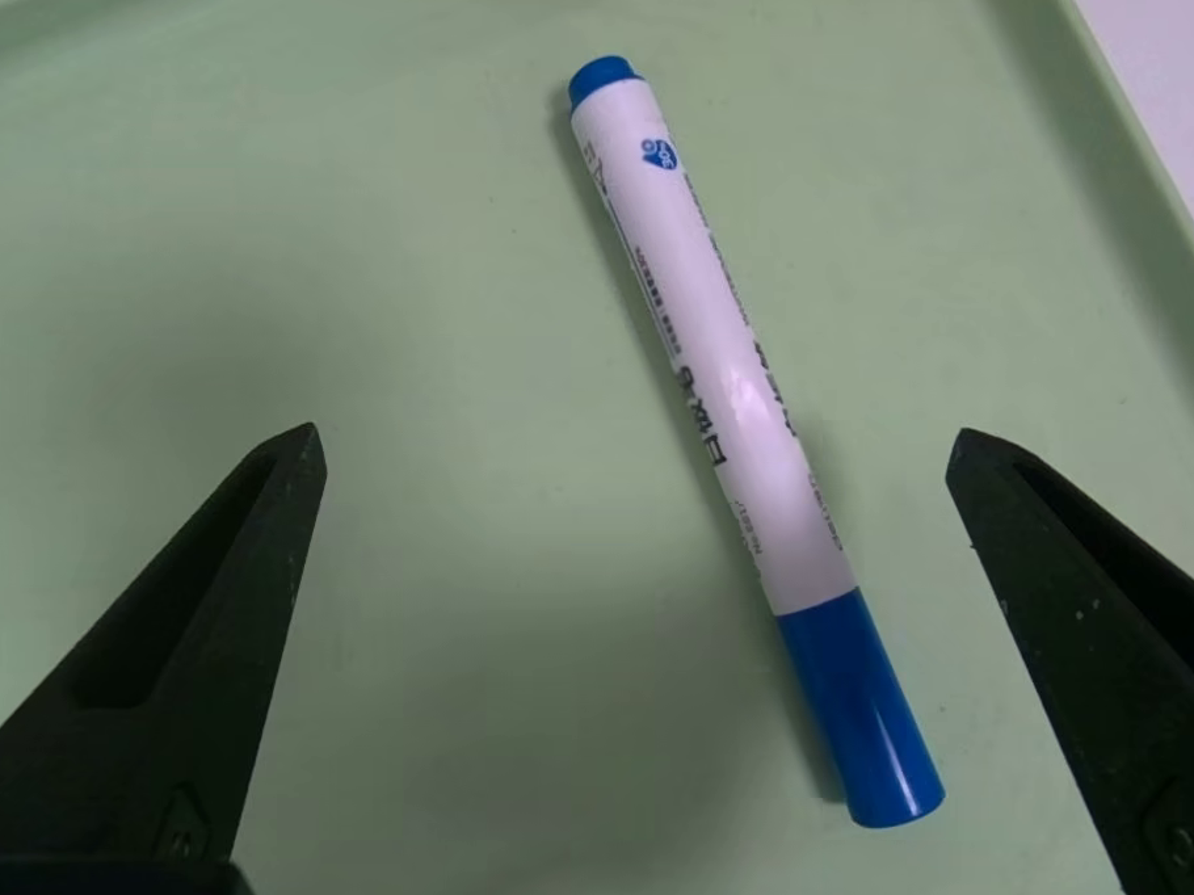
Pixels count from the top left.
### I need the length of the blue cap.
A) 0.04m B) 0.02m
A)

### Estimate the camera's range to the blue cap.
A) 0.14m B) 0.07m
A)

